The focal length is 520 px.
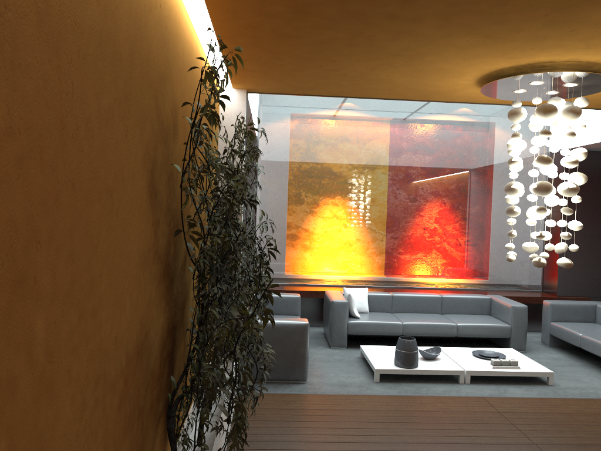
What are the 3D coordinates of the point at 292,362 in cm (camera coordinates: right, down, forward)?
(-8, 146, 555)

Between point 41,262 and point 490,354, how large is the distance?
6.16 metres

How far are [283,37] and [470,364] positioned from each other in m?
4.35

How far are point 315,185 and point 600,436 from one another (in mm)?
5463

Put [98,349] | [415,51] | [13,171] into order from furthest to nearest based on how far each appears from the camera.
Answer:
[415,51] → [98,349] → [13,171]

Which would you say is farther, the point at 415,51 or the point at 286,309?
the point at 286,309

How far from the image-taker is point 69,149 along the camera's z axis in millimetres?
1378

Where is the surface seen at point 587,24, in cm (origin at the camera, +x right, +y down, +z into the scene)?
(168, -118, 305)

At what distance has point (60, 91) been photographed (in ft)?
4.28

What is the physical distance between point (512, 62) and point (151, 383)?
3302 millimetres

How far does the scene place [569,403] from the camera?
5247mm

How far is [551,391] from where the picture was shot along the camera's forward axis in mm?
5601

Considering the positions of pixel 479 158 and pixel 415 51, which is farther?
pixel 479 158

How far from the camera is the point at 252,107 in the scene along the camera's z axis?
20.8 ft

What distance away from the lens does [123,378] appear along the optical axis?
197 cm

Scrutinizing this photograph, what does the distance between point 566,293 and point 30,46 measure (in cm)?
902

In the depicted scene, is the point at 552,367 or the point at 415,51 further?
the point at 552,367

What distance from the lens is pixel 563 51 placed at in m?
3.56

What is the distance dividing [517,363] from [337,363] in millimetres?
2074

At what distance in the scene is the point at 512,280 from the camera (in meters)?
8.97

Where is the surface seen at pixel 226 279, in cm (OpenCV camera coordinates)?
(-43, 31, 302)

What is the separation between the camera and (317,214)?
8751mm

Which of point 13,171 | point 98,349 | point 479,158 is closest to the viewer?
point 13,171
